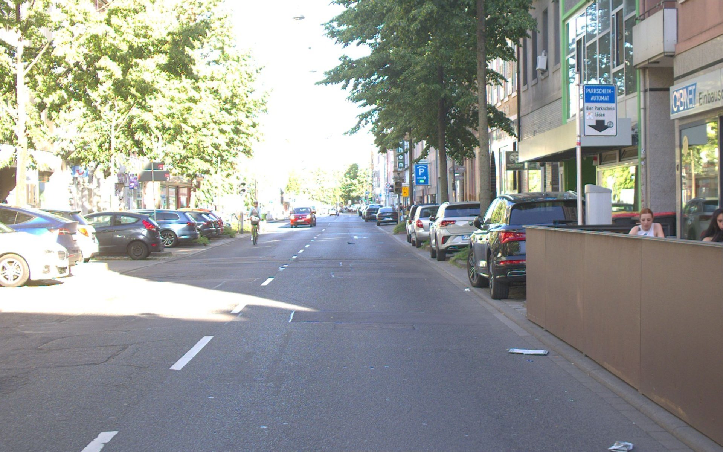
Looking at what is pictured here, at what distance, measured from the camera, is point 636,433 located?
8790 millimetres

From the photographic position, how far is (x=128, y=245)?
38711 millimetres

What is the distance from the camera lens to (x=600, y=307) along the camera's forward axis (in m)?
12.3

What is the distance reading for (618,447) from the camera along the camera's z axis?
8.31 meters

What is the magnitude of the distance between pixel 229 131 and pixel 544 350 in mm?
48989

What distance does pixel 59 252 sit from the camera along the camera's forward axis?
2498cm

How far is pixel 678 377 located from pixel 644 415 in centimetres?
38

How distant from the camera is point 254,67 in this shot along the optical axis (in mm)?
60884

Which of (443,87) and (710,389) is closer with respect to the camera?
(710,389)

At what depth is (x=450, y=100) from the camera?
43.0 metres

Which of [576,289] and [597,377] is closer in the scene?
[597,377]

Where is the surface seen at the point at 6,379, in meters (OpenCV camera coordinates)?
(-3.08, 1.37, 11.27)

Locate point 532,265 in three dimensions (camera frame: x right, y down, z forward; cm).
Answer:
(263, 66, 1960)

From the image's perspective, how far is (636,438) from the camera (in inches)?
338

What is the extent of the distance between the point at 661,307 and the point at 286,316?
7.75m

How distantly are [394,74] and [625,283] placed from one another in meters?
30.4

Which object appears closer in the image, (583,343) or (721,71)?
(583,343)

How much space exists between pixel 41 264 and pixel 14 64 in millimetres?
8248

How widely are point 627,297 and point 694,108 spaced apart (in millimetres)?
14078

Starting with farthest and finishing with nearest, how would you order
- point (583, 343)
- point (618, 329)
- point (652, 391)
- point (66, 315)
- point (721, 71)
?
point (721, 71) → point (66, 315) → point (583, 343) → point (618, 329) → point (652, 391)

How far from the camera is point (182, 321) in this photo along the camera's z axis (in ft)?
54.1

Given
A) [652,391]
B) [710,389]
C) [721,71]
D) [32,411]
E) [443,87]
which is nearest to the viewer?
[710,389]

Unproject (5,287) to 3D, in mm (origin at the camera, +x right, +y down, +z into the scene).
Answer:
(-6547, 1218, 23891)
